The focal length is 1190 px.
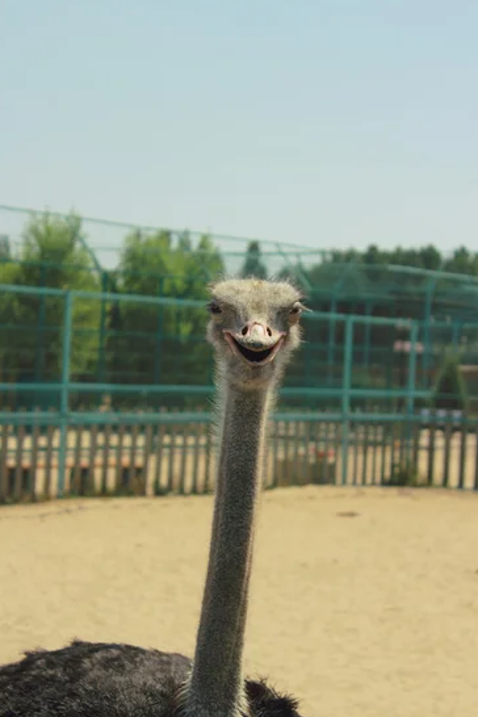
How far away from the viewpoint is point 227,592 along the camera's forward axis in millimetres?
2716

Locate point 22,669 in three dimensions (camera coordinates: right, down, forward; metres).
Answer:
(-0.61, 0.88, 3.39)

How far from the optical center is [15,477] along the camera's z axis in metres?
10.3

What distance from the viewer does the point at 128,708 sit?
2.95 meters

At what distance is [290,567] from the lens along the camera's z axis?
7.98 meters

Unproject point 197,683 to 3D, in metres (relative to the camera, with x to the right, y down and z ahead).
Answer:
(-0.09, 0.73, 2.68)

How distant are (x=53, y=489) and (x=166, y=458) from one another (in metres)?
3.31

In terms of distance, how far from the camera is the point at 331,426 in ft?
48.0

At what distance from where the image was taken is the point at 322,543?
9.11m

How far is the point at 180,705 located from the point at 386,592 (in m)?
4.73

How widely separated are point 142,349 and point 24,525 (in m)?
8.93

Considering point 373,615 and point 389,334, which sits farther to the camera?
point 389,334

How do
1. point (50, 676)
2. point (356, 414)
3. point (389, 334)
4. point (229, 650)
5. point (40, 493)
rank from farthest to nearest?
point (389, 334), point (356, 414), point (40, 493), point (50, 676), point (229, 650)

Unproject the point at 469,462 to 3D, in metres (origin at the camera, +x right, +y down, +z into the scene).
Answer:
(3.30, 1.49, 17.00)

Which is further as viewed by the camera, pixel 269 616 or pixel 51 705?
pixel 269 616

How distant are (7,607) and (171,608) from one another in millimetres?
889

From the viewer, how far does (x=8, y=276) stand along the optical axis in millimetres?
17960

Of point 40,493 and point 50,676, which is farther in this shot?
point 40,493

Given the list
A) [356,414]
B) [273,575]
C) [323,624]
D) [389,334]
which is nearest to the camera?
[323,624]

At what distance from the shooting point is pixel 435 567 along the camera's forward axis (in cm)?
820

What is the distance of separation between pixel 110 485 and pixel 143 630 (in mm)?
5414

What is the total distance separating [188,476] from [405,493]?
2309mm

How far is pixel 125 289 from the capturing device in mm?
18855
